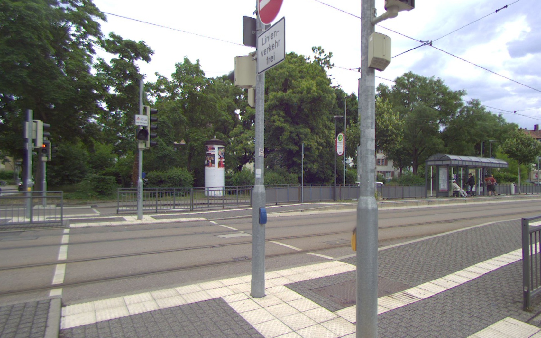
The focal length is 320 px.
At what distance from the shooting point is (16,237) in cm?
720

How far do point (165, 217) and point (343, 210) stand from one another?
7332 millimetres

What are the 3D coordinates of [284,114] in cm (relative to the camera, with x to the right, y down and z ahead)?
(117, -432, 2626)

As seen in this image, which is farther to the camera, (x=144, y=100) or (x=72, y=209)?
(x=144, y=100)

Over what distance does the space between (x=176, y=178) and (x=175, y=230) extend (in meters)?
14.7

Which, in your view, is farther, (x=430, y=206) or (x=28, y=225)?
(x=430, y=206)

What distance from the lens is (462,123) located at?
3582cm

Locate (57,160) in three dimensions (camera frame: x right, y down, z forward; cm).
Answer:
(-1866, -70, 2808)

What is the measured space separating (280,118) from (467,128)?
76.7ft

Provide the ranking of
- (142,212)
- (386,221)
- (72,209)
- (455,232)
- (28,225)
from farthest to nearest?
(72,209) → (142,212) → (386,221) → (28,225) → (455,232)

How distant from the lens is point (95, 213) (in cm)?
1136

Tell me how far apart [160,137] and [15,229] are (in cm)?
1540

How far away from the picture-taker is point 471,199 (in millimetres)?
20173

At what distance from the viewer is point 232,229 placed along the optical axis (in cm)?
870

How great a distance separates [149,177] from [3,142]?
28.4 feet

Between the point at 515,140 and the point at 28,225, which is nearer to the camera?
the point at 28,225

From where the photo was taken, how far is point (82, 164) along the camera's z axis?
29857 millimetres

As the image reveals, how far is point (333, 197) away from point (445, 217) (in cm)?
660

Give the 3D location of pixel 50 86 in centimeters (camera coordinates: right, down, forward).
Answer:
(-1012, -363, 1485)

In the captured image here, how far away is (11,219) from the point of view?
9675 millimetres

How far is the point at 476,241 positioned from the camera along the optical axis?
626 centimetres

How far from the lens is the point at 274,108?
82.6ft

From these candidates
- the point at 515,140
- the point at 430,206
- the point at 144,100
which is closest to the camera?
the point at 430,206
